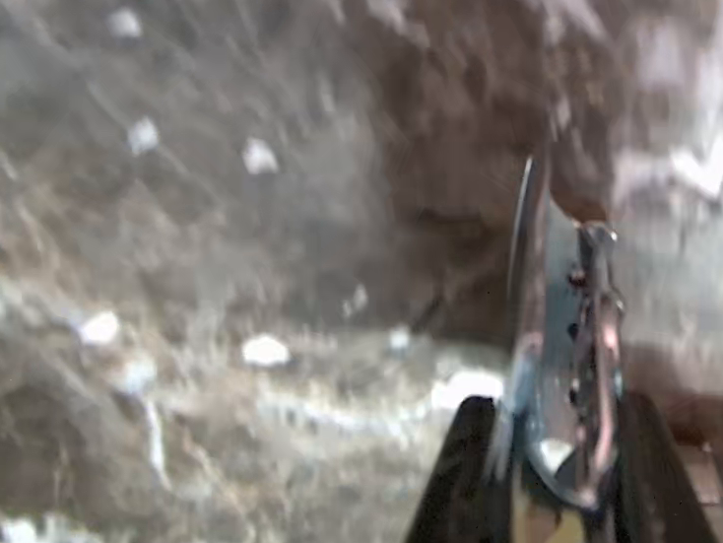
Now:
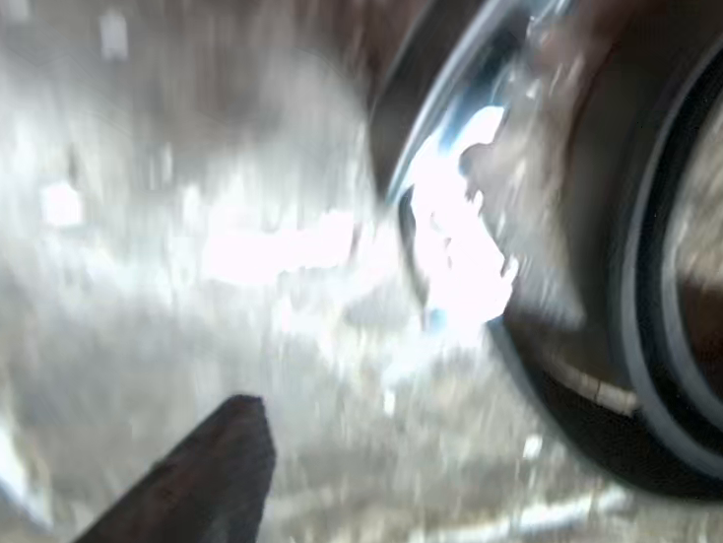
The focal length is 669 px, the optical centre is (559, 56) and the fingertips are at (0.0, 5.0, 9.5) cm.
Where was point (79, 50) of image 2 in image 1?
[227, 180]
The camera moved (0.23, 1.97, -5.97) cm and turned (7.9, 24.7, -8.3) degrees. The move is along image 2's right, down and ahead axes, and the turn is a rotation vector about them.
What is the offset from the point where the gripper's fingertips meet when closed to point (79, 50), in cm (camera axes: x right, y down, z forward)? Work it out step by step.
In image 1: (227, 180)
Lens distortion: small
Without the rotation = (227, 180) rotated by (-7.9, -24.7, 8.3) degrees = (-333, 256)
Disparity in x = -333 − 79 = -412 px
Pixels from centre = -333 − 559 = -892 px
Depth = (focal length × move right − pixels from centre × move ahead) ÷ disparity = (669 × 0.23 − (-892) × (-5.97)) ÷ (-412) = (153.87 − 5325.24) ÷ (-412) = -5171.37 ÷ (-412) = 12.6 cm
Right of the camera = (x − centre x) × depth ÷ focal length = (79 − 559) × 12.6 ÷ 669 = -9.0 cm
Down from the camera = (y − centre y) × depth ÷ focal length = (50 − 56) × 12.6 ÷ 669 = -0.1 cm
From the fingertips = (right, down, depth) − fingertips = (-9.0, -0.1, 12.6) − (0.0, 5.0, 9.5) = (-9.0, -5.1, 3.1) cm
Would the fingertips close on that exact spot? no
